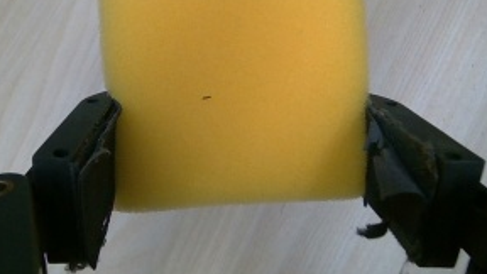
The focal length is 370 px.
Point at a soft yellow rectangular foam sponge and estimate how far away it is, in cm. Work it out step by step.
Location: (232, 9)
Edge pixels: (104, 54), (364, 40)
Size in pixels = sqrt((364 - 104)^2 + (54 - 40)^2) = 260 px
Actual size: about 6.7 cm
Depth = focal length * actual size / size in pixels = 370 * 6.7 / 260 = 9.5 cm
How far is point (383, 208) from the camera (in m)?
0.080
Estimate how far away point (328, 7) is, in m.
0.092
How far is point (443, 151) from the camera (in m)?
0.070
